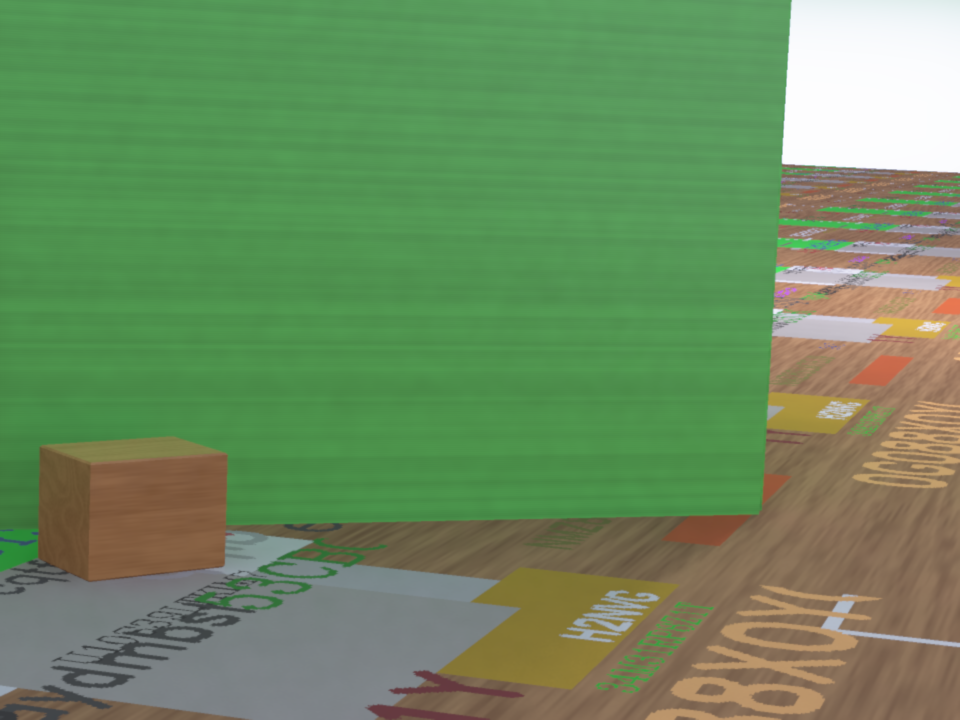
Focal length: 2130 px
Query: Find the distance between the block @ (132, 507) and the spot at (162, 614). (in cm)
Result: 4.0
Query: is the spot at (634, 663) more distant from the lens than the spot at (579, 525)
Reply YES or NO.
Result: NO
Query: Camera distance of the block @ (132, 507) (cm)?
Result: 51.0
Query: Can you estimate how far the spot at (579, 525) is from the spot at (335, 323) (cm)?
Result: 9.0
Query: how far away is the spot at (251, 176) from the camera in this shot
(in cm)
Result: 56.9
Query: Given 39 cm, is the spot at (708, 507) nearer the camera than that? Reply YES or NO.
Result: NO
